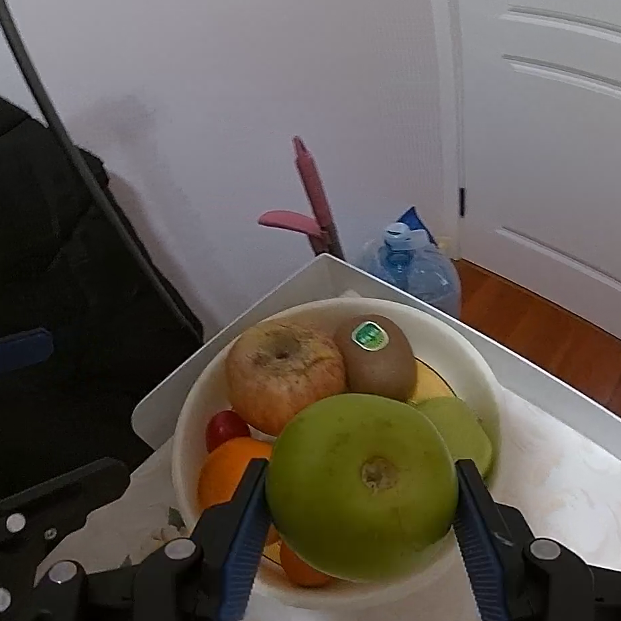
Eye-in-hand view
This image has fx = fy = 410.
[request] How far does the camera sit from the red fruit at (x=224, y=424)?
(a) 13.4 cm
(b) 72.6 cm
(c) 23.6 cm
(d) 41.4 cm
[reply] c
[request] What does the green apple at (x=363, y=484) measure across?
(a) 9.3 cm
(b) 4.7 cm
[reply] b
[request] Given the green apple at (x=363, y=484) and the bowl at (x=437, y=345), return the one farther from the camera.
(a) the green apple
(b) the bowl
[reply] b
